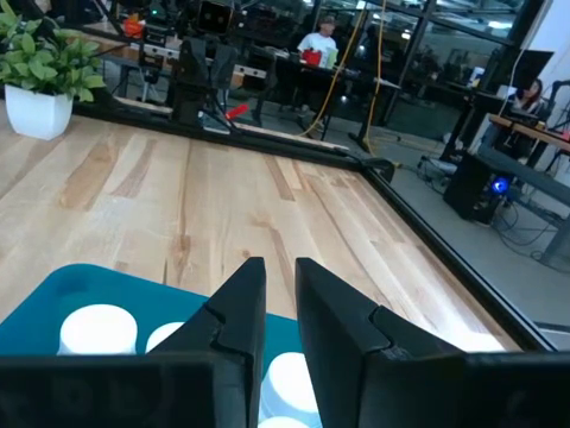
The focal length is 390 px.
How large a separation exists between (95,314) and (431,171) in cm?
415.7

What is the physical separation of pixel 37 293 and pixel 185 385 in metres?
0.212

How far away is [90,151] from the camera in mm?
529

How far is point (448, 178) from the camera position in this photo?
12.571ft

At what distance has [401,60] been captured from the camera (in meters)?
4.139

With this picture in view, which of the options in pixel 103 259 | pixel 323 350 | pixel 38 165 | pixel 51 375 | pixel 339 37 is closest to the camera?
pixel 51 375

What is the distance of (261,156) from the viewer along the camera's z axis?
717 millimetres

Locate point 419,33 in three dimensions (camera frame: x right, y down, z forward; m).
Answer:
(1.415, -1.902, 4.181)

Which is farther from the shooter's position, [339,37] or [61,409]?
[339,37]

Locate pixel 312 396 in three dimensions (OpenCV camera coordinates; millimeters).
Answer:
(12, 80, 171)

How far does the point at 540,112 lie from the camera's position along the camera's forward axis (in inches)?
136.70

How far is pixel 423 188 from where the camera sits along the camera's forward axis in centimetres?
373.4

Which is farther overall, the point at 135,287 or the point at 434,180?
the point at 434,180

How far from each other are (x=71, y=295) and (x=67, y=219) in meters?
0.178

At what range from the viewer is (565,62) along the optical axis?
13.684ft

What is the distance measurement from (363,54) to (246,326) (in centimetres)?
433.9

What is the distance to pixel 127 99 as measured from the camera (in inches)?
31.46

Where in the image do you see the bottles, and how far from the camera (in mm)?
[290, 382], 173 mm
